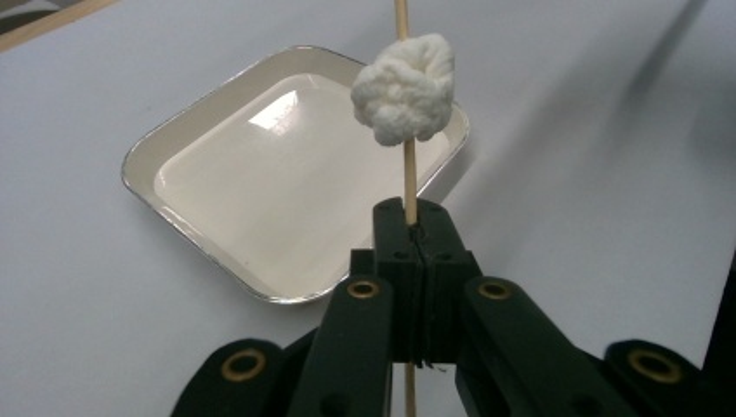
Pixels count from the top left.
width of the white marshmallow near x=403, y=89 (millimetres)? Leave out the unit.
25
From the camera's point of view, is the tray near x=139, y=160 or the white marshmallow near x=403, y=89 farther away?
tray
